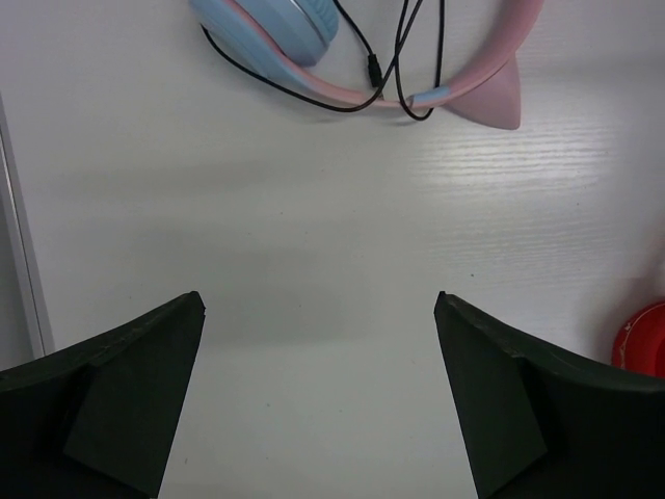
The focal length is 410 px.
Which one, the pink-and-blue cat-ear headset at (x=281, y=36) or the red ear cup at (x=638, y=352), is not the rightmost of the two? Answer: The pink-and-blue cat-ear headset.
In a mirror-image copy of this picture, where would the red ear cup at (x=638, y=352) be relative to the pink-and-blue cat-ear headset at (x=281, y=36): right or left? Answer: Left.
